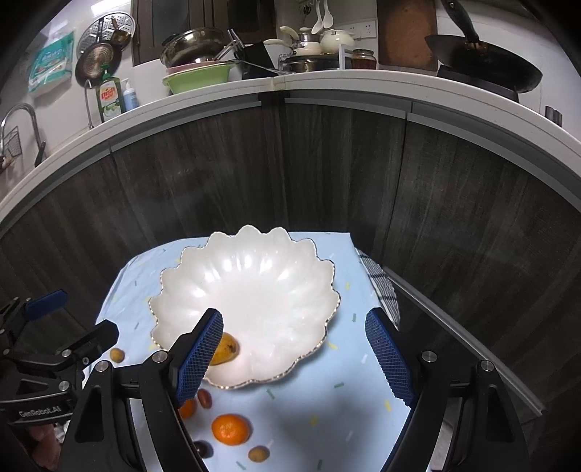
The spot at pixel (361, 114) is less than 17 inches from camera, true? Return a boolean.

True

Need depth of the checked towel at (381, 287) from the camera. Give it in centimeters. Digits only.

36.6

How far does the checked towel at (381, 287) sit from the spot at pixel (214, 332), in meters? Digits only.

0.329

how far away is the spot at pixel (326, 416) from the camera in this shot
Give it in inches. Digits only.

8.6

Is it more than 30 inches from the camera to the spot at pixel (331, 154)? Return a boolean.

False

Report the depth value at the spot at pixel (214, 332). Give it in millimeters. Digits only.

98

